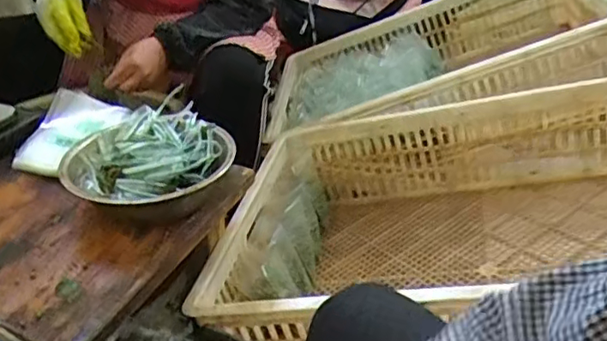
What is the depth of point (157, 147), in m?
0.649
